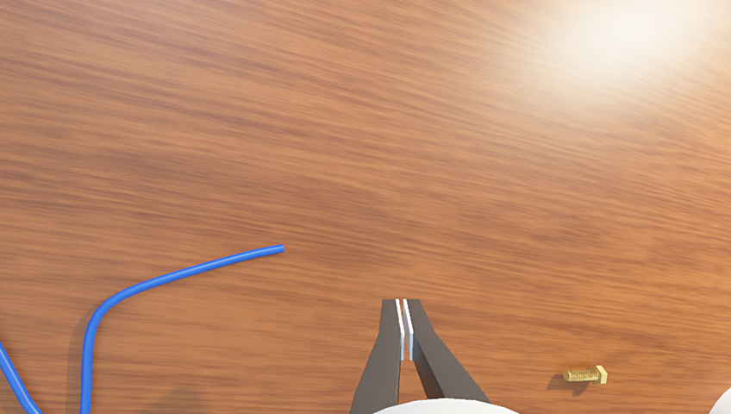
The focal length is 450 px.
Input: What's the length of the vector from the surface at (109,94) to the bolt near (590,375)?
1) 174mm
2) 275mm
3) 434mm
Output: 2
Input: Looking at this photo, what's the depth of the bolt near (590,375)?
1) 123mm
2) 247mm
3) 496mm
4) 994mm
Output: 2
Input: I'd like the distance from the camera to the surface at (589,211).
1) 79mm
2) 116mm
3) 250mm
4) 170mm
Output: 3
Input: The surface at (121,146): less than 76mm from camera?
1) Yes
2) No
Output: 2
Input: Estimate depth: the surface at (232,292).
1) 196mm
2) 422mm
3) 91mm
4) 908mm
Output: 1
